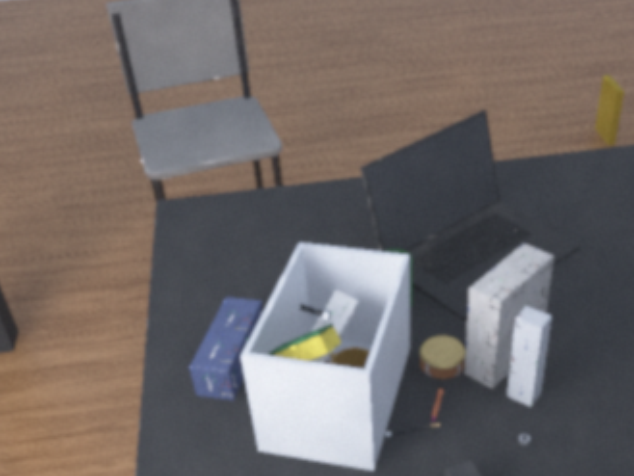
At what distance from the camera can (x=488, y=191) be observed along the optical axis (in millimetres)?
1879

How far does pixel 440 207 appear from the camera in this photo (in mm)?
1802

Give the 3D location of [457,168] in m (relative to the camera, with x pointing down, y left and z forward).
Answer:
(-0.152, -0.313, 1.811)

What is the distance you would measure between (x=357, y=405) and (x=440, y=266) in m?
0.564

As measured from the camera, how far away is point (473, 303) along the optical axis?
4.489 ft

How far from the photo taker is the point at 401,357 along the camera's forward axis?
1460mm

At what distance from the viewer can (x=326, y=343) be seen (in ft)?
4.122

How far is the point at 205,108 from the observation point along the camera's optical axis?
2.897 m

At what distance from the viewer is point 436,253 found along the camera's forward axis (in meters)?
1.758

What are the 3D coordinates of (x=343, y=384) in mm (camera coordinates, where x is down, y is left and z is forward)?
(219, -41, 1209)

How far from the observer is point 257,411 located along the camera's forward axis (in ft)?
4.273

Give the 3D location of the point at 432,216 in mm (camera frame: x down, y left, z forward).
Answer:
(-46, -255, 1794)

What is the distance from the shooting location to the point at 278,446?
1340 millimetres
